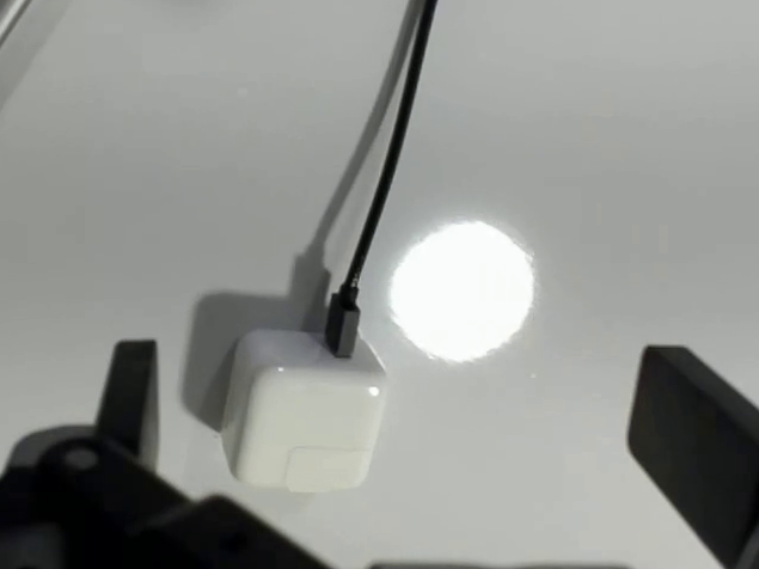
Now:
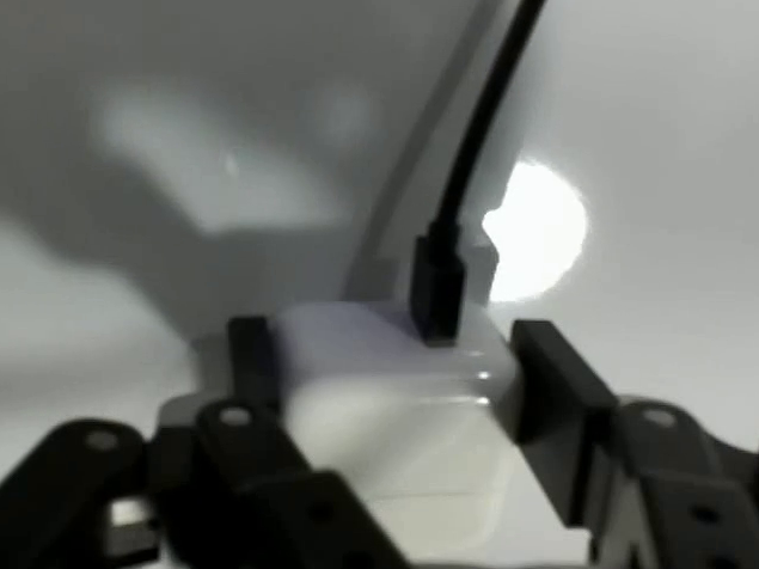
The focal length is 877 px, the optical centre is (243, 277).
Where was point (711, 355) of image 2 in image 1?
[487, 354]
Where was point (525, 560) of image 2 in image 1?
[401, 512]
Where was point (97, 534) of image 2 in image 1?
on the gripper
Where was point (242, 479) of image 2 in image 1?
on the gripper
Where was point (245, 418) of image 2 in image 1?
on the gripper
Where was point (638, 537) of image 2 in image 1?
on the gripper
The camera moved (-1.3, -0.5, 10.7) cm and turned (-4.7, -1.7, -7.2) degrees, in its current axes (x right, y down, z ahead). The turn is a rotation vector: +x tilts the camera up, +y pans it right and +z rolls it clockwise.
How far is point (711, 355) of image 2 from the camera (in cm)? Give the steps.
In image 1: (487, 354)
Lens distortion: small
Corrected for the turn = (487, 354) rotated by (4.7, 1.7, 7.2) degrees = (507, 314)
Parallax in x = 507 − 711 = -204 px
Pixels from centre = 507 − 243 = 264 px
Depth = (focal length × move right − pixels from centre × move ahead) ÷ parallax = (877 × (-1.3) − 264 × 10.7) ÷ (-204) = (-1140.1 − 2824.8) ÷ (-204) = -3964.9 ÷ (-204) = 19.4 cm
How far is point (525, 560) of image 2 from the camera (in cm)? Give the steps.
In image 1: (401, 512)
Lens distortion: small
Corrected for the turn = (401, 512) rotated by (4.7, 1.7, 7.2) degrees = (399, 457)
Parallax in x = 399 − 525 = -126 px
Pixels from centre = 399 − 243 = 156 px
Depth = (focal length × move right − pixels from centre × move ahead) ÷ parallax = (877 × (-1.3) − 156 × 10.7) ÷ (-126) = (-1140.1 − 1669.2) ÷ (-126) = -2809.3 ÷ (-126) = 22.3 cm
